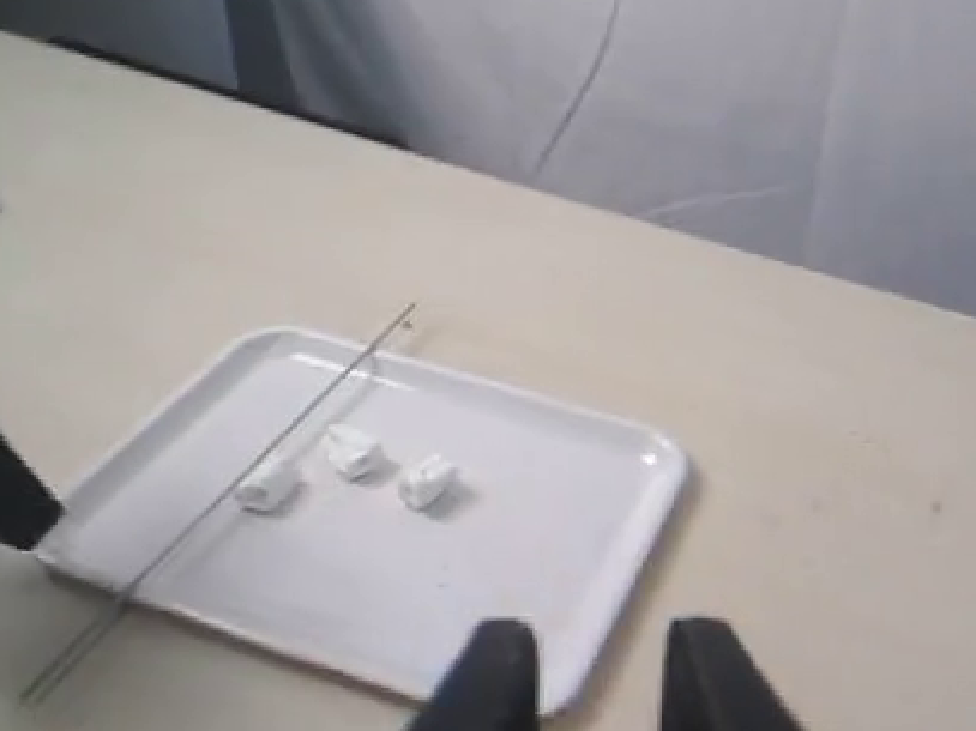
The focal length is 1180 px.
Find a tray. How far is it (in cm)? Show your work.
Location: (567, 514)
Opposite edges: (126, 442), (629, 593)
Size in the image = sqrt((629 - 126)^2 + (593 - 442)^2) = 525 px
Physical size ≈ 25.7 cm
Distance from the camera = focal length * physical size / size in the image = 1180 * 25.7 / 525 = 57.8 cm
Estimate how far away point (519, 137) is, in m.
0.974
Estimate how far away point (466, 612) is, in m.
0.510
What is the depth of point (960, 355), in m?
0.685
